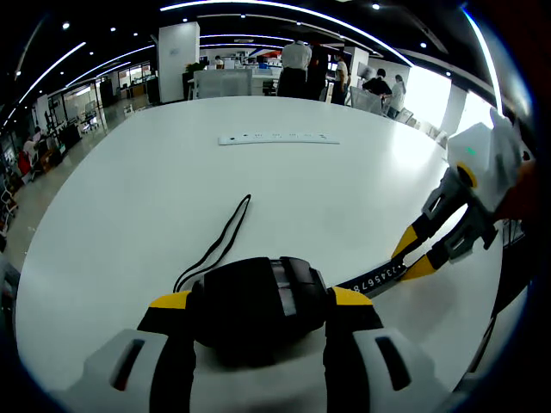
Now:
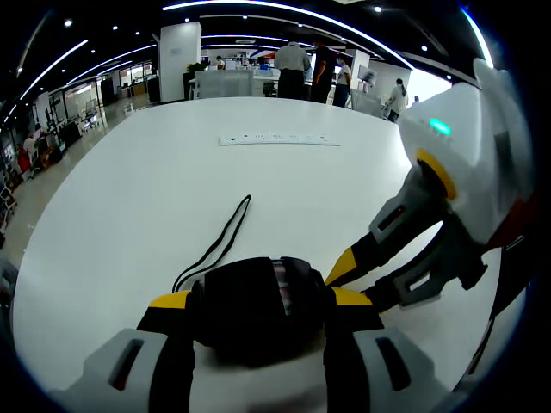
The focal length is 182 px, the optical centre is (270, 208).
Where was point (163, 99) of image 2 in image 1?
[162, 99]
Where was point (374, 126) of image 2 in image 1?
[373, 124]
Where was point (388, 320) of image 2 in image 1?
[388, 320]
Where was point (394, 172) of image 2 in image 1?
[393, 167]
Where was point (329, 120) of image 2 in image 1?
[329, 117]
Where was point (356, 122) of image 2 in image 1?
[356, 120]
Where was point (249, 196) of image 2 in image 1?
[249, 196]
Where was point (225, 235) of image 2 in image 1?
[225, 235]
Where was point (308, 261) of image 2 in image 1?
[307, 260]
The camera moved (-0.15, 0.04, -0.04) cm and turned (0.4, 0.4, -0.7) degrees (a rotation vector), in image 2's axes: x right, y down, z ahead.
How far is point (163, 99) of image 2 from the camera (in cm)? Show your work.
Same point in image 1: (162, 99)
Lens distortion: too large to triangulate
Depth by eye ≈ 354.8 cm
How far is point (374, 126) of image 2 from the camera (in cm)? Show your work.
Same point in image 1: (373, 124)
Lens distortion: too large to triangulate
Depth by eye ≈ 71.2 cm
